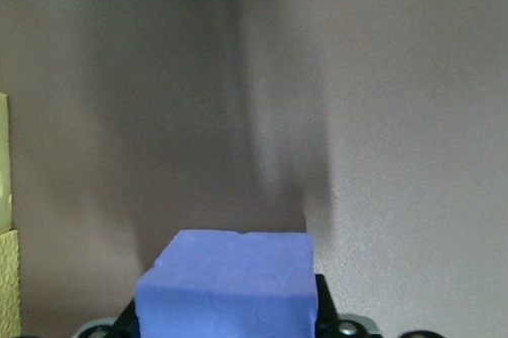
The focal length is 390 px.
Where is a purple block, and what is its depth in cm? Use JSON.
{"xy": [226, 300], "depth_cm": 11.8}
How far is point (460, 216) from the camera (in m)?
0.180
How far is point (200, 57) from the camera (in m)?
0.174
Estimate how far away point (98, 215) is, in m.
0.178
